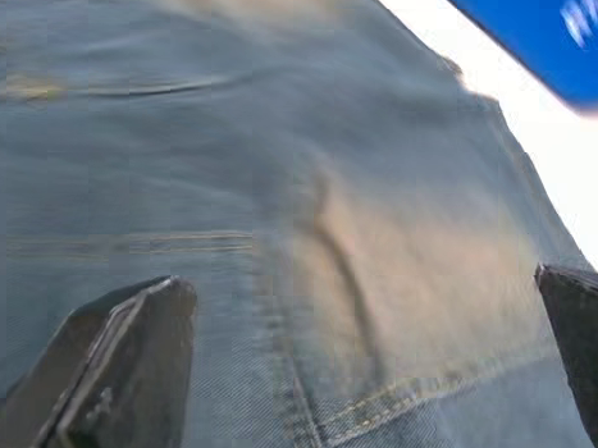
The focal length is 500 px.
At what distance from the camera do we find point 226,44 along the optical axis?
1.041ft

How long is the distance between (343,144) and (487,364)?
0.141m

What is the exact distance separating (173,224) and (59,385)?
6.21 inches

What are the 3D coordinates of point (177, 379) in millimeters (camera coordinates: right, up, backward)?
(-21, -27, -88)

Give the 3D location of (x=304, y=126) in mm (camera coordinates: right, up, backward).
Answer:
(3, 54, -284)

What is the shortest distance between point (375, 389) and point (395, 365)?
0.015 m

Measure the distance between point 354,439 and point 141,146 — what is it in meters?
0.157

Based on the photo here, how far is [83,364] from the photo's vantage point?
0.211 ft

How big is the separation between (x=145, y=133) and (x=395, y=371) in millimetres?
157

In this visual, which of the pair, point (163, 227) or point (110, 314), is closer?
point (110, 314)

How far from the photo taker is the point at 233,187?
0.238m

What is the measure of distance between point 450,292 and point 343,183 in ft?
0.256

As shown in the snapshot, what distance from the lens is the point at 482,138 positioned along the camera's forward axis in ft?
1.068

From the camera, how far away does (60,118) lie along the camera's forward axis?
0.767 ft

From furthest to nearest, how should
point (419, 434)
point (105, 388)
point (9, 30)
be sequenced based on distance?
point (9, 30), point (419, 434), point (105, 388)

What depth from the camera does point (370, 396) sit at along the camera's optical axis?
0.619 feet

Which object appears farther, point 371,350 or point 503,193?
point 503,193

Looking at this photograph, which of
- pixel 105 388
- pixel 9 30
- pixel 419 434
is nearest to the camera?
pixel 105 388

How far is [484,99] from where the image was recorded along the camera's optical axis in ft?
1.176

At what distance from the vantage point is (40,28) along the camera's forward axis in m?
0.275

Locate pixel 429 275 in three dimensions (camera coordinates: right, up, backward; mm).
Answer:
(63, -25, -239)

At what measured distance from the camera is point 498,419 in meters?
0.196
